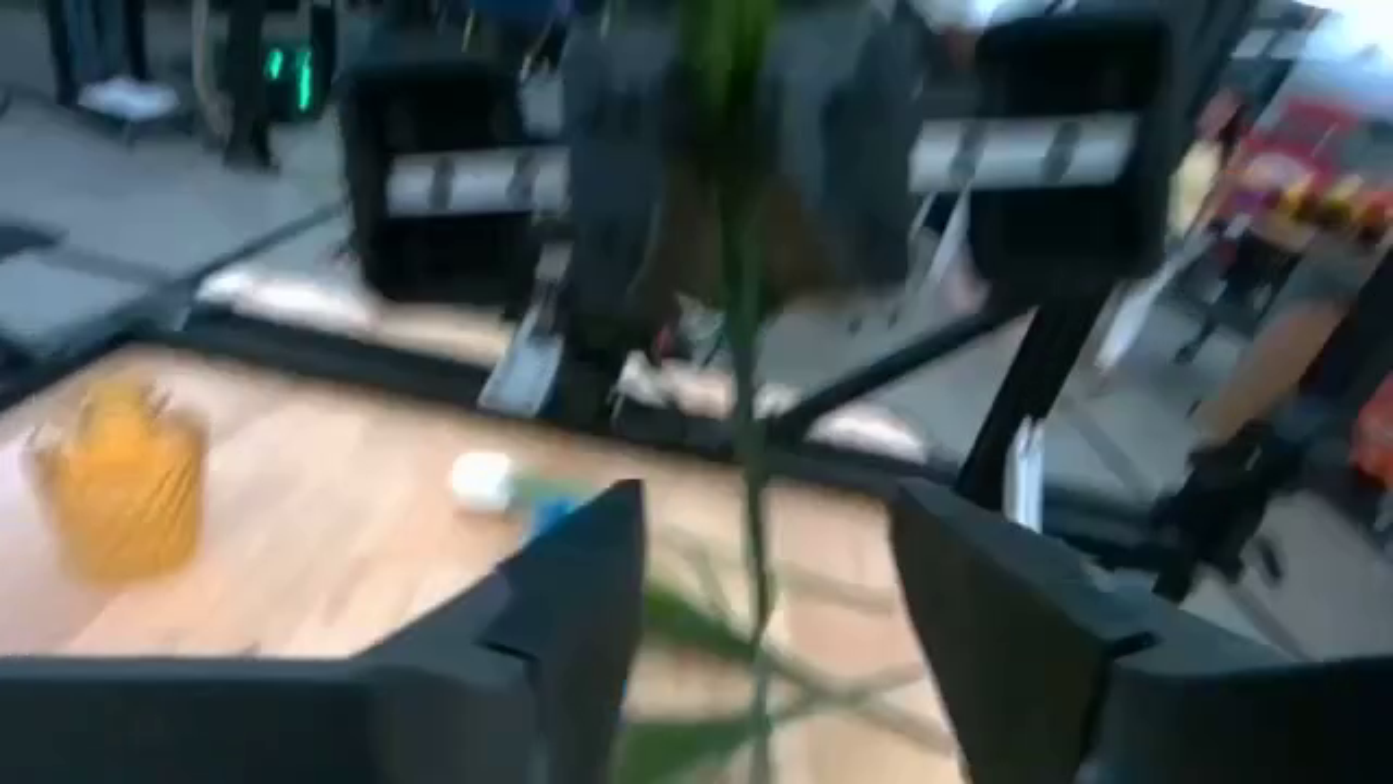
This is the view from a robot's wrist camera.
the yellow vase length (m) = 0.108
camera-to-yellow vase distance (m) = 0.350
